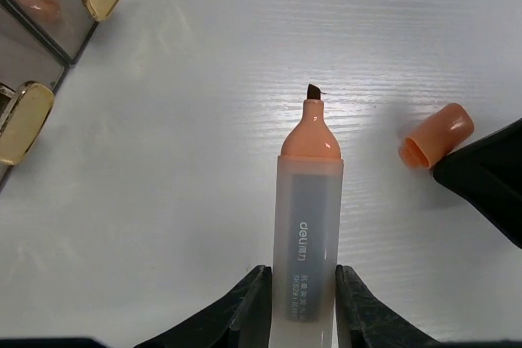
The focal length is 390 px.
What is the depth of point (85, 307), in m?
0.203
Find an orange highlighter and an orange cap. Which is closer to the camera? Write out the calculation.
Orange highlighter: at (310, 162), depth ~ 13.4 cm
Orange cap: at (448, 127), depth ~ 22.7 cm
Depths: 13.4 < 22.7
Closer: orange highlighter
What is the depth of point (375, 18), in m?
0.238
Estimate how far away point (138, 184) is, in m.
0.210
